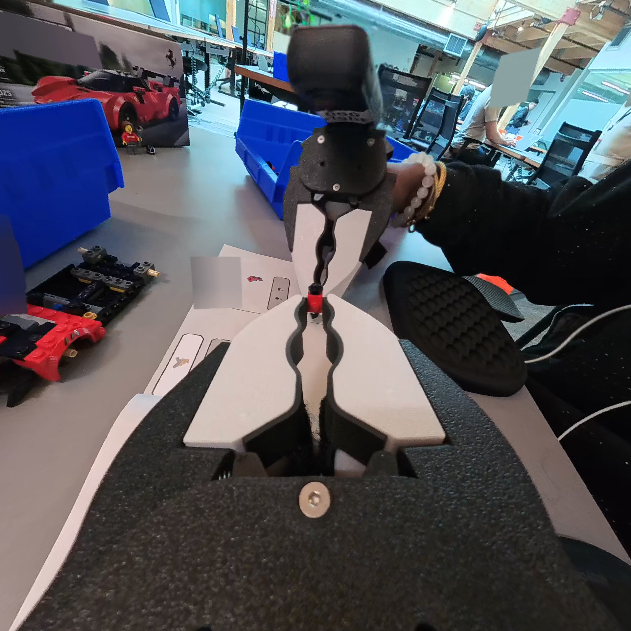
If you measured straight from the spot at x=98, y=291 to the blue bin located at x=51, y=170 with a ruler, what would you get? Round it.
9cm.
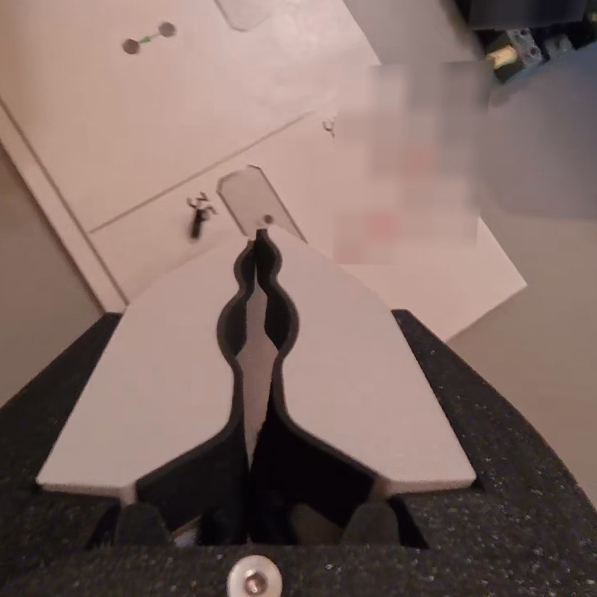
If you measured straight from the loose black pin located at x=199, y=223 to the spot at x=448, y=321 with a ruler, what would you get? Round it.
9cm.
